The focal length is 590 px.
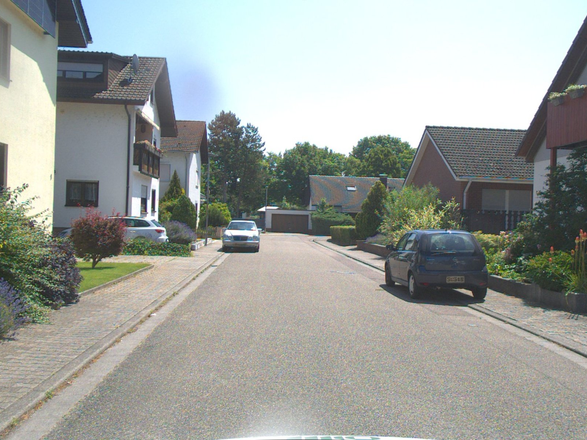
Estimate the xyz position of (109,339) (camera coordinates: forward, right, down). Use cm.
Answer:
(726, -224, 139)

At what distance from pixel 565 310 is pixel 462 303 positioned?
1.93 metres

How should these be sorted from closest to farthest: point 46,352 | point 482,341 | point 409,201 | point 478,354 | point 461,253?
point 46,352 < point 478,354 < point 482,341 < point 461,253 < point 409,201

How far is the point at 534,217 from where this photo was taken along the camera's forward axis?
44.3ft

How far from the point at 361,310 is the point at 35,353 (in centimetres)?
533

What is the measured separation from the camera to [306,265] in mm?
19952

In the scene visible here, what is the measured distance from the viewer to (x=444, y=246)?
12419 millimetres

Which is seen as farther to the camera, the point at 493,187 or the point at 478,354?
the point at 493,187

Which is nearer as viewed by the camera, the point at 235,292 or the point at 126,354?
the point at 126,354

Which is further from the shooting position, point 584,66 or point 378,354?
point 584,66

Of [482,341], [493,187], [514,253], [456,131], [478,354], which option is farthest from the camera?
[456,131]

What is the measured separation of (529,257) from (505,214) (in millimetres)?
16938

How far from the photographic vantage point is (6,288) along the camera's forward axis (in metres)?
7.02

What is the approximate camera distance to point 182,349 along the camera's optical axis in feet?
22.6

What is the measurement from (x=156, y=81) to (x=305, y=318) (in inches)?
907

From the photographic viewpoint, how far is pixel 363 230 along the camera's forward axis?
36.2 meters

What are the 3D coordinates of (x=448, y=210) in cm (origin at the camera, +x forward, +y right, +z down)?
(2856, 749, -45)

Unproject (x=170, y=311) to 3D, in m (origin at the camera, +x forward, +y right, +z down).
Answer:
(9.79, -2.03, 1.44)

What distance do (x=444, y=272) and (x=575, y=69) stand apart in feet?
26.4

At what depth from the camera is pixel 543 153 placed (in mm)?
18452

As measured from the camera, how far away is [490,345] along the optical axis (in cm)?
756

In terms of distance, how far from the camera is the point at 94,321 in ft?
27.4

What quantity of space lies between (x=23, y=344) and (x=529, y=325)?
7.16 meters
